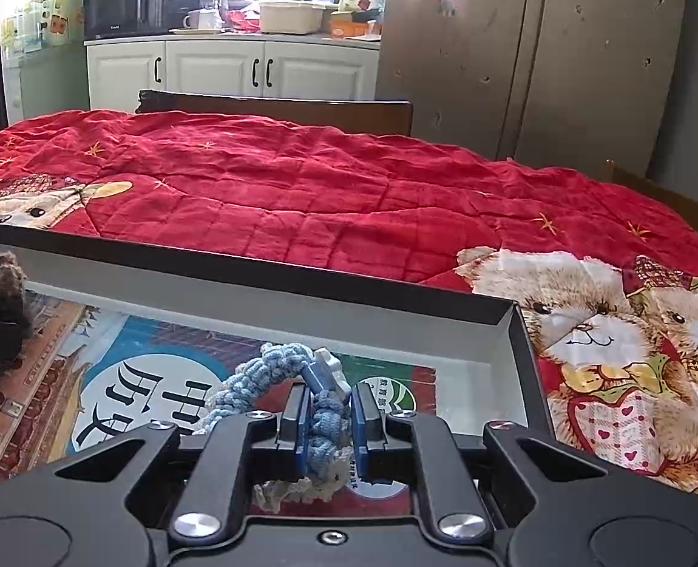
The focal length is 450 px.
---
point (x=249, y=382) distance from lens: 0.14 metres
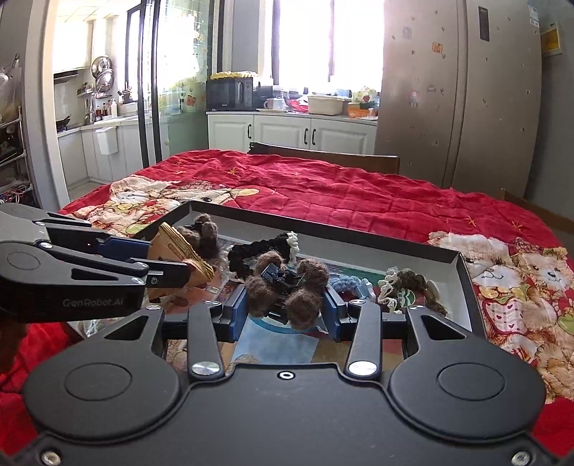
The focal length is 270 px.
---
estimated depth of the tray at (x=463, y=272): 0.21 metres
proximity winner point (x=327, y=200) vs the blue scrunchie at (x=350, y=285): The blue scrunchie at (x=350, y=285)
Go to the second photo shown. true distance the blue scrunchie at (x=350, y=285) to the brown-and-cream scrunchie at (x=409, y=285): 0.06 metres
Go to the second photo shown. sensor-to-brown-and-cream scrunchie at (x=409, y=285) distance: 0.22 metres
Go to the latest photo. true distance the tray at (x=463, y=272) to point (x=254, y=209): 0.29 metres
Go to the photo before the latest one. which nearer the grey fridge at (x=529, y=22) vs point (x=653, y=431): Point (x=653, y=431)
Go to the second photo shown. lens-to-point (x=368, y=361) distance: 0.06 metres
